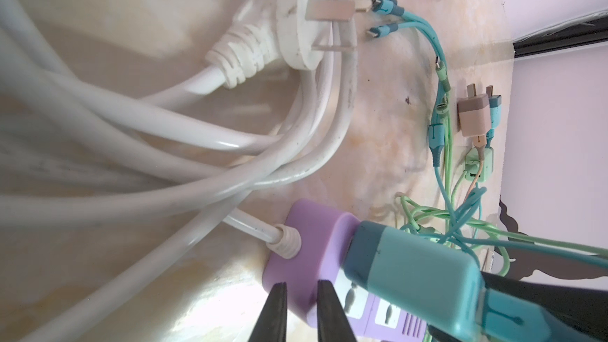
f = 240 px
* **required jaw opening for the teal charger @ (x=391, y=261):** 1.0 in.
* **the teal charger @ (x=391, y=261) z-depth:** 3.8 in.
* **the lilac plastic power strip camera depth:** 4.1 in.
